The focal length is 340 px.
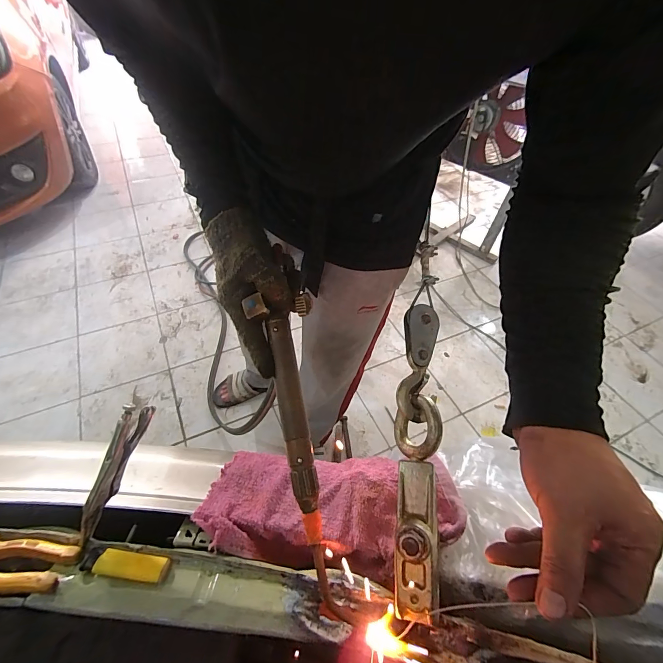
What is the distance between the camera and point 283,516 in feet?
1.341

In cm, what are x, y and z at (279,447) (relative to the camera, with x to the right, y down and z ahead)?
(-17.6, 39.4, 115.9)

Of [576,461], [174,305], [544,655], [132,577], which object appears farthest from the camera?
[174,305]

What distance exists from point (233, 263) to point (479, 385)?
4.183 feet

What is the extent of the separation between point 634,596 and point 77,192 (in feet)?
9.717

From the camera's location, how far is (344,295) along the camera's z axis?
55.2cm

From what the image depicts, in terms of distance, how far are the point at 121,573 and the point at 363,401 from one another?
98.9 centimetres

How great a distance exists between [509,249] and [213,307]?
1414 mm

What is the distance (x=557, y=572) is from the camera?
0.219m

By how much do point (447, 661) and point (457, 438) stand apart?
97.4cm

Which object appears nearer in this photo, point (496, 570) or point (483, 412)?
point (496, 570)

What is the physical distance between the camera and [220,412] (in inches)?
48.35

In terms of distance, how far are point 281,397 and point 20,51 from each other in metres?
2.494

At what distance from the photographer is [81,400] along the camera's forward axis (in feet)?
4.190

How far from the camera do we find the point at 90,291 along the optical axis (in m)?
1.654

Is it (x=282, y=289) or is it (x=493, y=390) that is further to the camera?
(x=493, y=390)

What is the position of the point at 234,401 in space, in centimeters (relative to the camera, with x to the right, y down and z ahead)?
(-34.2, 24.7, 120.3)

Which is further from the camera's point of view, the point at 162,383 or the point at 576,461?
the point at 162,383

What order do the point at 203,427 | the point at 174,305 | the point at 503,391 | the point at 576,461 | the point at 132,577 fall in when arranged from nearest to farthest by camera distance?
the point at 576,461 → the point at 132,577 → the point at 203,427 → the point at 503,391 → the point at 174,305

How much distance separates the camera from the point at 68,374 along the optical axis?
1.356 meters

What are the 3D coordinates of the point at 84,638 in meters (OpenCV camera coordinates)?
(-0.263, 0.327, 0.357)

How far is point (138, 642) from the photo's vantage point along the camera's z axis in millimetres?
360

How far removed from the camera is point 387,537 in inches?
15.58
